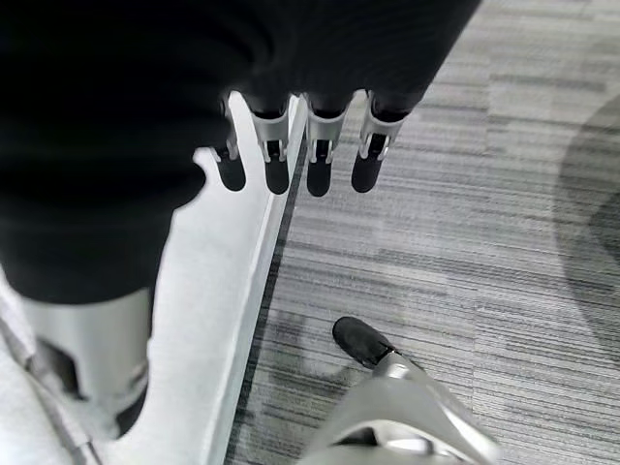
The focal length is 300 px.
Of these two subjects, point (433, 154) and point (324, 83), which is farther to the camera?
point (433, 154)

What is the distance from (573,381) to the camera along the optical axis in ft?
1.59

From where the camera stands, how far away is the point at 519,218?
566mm

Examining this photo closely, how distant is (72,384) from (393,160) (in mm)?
667

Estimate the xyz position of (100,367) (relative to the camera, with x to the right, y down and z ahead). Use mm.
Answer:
(-46, 28, 72)

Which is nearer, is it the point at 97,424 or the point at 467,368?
the point at 97,424

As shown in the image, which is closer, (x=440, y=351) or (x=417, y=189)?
(x=440, y=351)

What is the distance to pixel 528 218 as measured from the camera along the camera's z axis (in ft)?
1.85

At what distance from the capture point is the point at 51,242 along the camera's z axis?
0.05m

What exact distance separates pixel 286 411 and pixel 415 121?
25.04 inches

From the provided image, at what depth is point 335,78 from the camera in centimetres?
7.7

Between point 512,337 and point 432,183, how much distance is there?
1.017 feet

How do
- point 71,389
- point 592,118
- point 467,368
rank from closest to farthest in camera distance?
point 71,389 → point 467,368 → point 592,118

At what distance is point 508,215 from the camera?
0.57 m

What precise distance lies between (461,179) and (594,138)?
26.1 cm

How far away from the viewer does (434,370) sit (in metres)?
0.52

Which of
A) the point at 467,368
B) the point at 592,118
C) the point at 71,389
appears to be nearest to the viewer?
the point at 71,389

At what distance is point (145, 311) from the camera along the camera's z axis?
8.2 cm

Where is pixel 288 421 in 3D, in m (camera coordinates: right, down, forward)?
(-0.012, 0.303, 0.532)

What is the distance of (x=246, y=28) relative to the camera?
0.178 ft

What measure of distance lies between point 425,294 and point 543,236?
0.767 ft

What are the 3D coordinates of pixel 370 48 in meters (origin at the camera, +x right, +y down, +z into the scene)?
(0.017, -0.044, 0.068)

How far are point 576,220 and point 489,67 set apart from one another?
1.239ft
